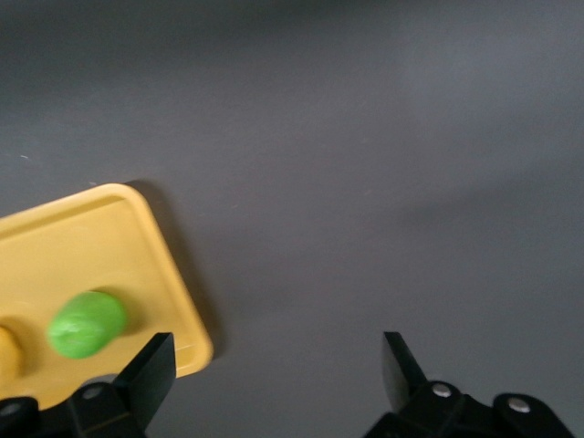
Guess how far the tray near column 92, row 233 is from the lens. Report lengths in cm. 43.1 centimetres.
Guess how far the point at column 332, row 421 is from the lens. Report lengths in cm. 52.1 centimetres.
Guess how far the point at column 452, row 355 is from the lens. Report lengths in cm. 50.2 centimetres.
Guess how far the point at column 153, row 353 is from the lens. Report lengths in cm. 12.9 centimetres.
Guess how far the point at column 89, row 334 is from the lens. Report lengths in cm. 38.7 centimetres.
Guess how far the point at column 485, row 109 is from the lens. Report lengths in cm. 41.4 centimetres.
